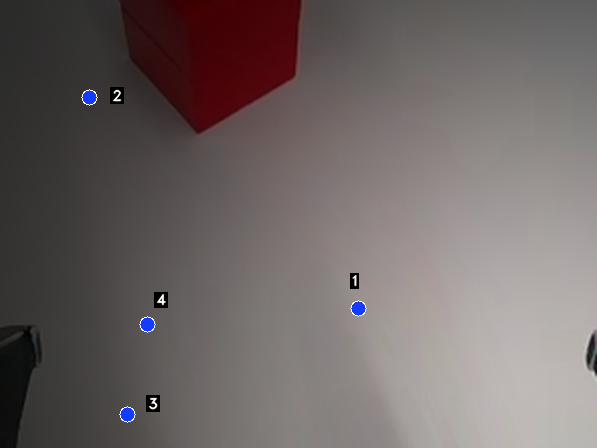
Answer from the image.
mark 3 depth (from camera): 0.156m
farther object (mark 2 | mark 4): mark 2
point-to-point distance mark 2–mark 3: 0.086m
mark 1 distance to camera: 0.173m
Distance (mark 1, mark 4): 0.046m
